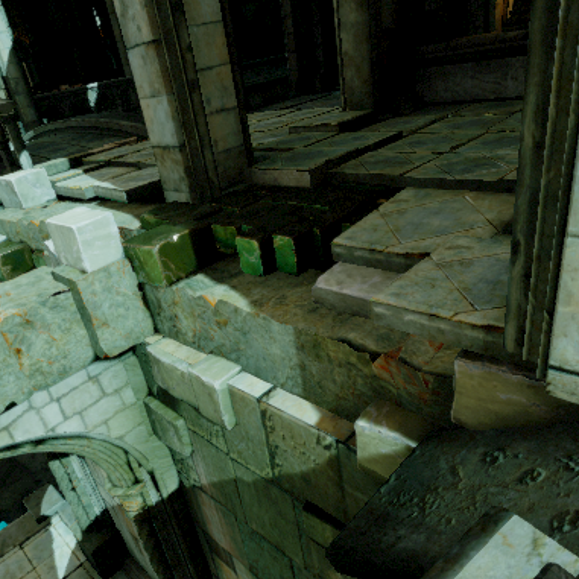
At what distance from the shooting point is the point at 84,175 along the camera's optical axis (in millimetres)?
7003

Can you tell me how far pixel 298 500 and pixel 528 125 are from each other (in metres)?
3.05

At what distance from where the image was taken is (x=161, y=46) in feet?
14.5

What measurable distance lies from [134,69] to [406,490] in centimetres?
444

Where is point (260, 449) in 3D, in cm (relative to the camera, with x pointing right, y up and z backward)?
(-23, -125, -371)

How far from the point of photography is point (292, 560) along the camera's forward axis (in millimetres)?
4193

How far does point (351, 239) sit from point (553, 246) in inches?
70.2

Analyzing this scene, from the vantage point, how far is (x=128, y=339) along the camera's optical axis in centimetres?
425

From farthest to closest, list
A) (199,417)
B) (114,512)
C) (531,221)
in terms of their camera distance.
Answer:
(114,512) → (199,417) → (531,221)

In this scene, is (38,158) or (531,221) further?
(38,158)

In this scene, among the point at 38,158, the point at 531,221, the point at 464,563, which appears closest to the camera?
the point at 464,563

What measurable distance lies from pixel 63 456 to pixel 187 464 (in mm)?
5085

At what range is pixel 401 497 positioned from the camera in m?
2.04

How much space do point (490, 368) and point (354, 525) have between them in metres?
0.87

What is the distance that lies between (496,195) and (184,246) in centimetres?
231

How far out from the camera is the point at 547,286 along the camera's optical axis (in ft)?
5.09

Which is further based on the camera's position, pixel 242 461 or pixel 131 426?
pixel 131 426

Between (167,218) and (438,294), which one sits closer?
(438,294)

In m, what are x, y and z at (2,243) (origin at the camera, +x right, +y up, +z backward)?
(-4.01, 0.63, -6.50)

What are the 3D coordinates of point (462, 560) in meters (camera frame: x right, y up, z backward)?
(0.45, -0.71, -1.28)

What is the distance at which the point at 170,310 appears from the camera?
13.4 feet

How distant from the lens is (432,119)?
615cm

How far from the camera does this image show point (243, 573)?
5272mm
